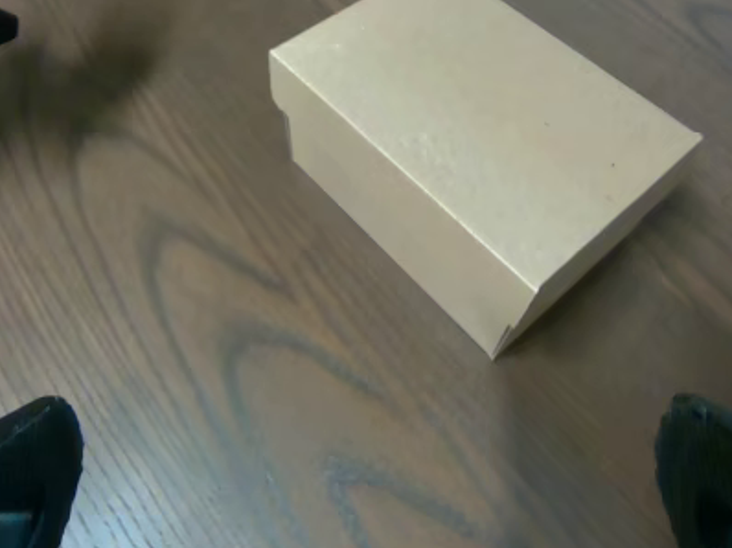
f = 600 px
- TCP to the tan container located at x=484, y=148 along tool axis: 8.4 in
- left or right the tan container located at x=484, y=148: right
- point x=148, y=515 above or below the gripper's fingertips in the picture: below
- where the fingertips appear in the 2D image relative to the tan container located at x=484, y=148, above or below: below
